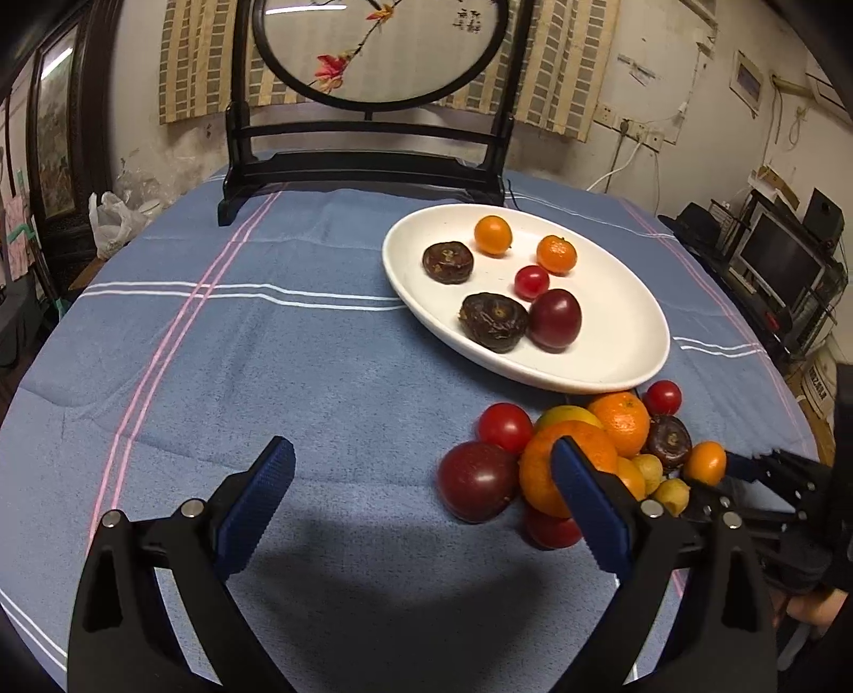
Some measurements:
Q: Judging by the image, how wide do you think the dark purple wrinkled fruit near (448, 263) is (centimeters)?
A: 4.2 cm
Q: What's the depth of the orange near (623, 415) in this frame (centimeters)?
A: 16.2 cm
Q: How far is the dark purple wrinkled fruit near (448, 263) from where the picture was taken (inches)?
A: 10.0 in
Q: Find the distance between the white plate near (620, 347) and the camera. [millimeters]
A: 242 mm
